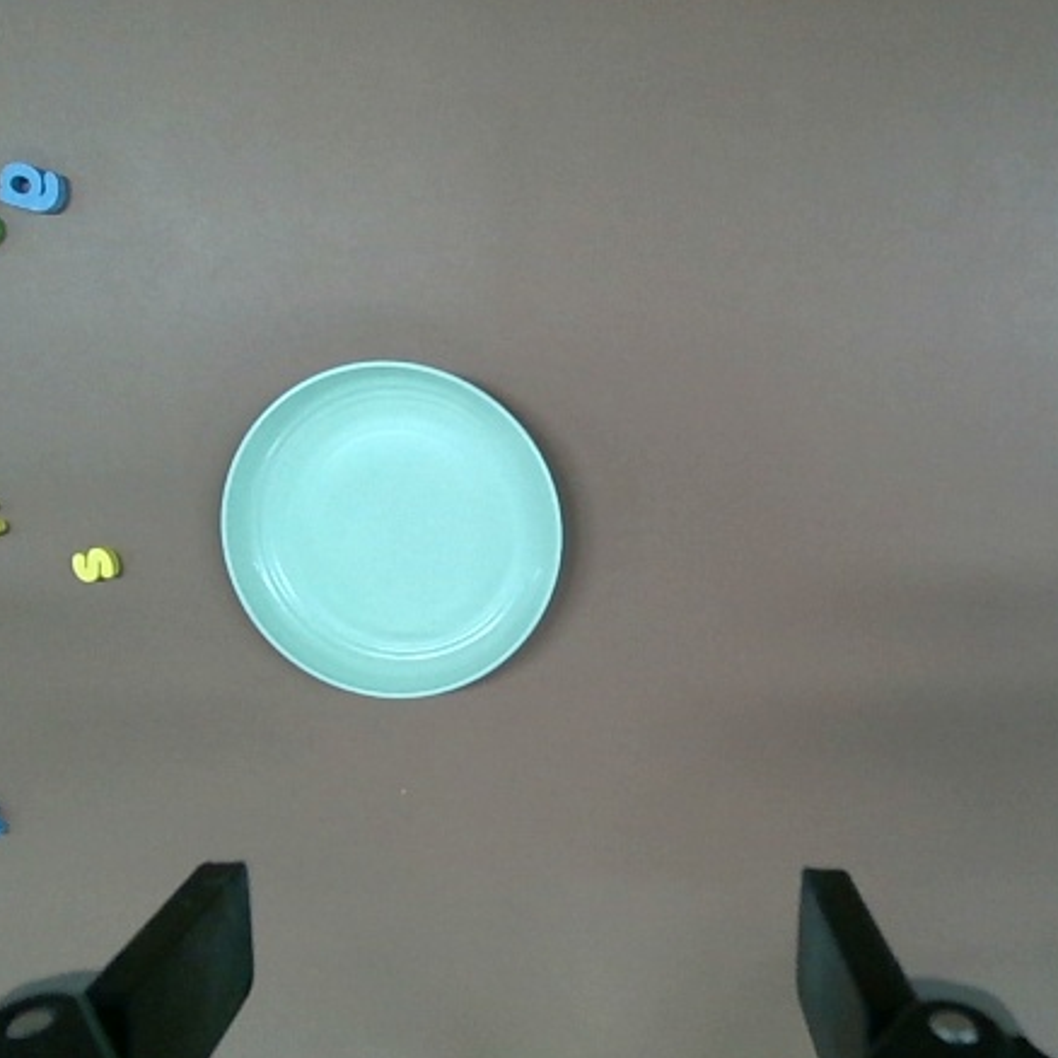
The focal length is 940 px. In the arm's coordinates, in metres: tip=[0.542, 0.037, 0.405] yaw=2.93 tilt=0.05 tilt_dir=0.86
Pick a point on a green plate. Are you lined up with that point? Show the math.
Green plate: at (390, 527)
Spot straight below the gripper: (588, 538)
Offset right in the picture ≈ -0.118 m
Offset up in the picture ≈ 0.008 m
Picture right, in the arm's axes = (cos(yaw), sin(yaw)) = (cos(2.93), sin(2.93)) = (-0.978, 0.210)
Picture up, in the arm's axes = (-sin(yaw), cos(yaw)) = (-0.210, -0.978)
Move = offset right × picture right + offset up × picture up = -0.118 × (-0.978, 0.210) + 0.008 × (-0.210, -0.978) = (0.114, -0.033) m
New position = tip + move = (0.542, 0.037) + (0.114, -0.033) = (0.656, 0.004) m
Distance to move = √(0.114² + (-0.033)²) = 0.119 m
Lined up (within 0.02 m)? 0.119 ≥ 0.02, so no
